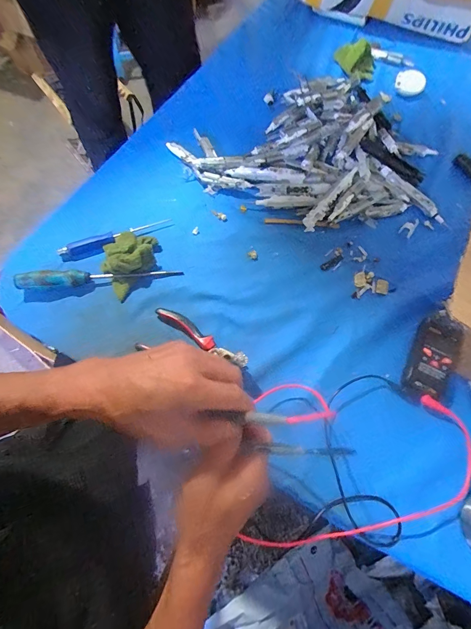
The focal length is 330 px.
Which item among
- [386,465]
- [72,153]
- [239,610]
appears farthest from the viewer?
[72,153]

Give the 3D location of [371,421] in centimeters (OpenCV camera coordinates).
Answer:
(19.0, 14.9, 45.5)

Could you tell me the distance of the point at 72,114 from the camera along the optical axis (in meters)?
1.216

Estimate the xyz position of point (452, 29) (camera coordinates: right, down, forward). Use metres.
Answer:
(0.519, -0.682, 0.783)

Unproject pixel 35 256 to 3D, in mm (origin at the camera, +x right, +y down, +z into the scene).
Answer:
(-330, -95, 539)

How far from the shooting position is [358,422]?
452 mm

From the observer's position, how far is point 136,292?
20.45 inches

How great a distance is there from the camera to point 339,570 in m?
0.875

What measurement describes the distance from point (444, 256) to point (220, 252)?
0.374 metres

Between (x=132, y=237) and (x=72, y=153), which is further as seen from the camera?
(x=72, y=153)

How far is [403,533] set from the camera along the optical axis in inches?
15.48

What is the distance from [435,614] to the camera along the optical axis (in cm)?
70.6

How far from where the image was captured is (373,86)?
74.9cm

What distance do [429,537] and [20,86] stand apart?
2467 millimetres

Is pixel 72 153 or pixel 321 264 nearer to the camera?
pixel 321 264

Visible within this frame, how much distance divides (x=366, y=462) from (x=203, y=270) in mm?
367

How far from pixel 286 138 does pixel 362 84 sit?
282mm

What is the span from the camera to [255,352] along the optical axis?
48.5cm

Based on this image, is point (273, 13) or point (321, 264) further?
point (273, 13)

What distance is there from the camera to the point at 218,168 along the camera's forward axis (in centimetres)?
60.5

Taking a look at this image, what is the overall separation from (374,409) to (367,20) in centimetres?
95.1

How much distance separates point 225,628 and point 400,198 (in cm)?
100.6

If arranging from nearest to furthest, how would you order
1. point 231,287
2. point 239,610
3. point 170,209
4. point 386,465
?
point 386,465 → point 231,287 → point 170,209 → point 239,610
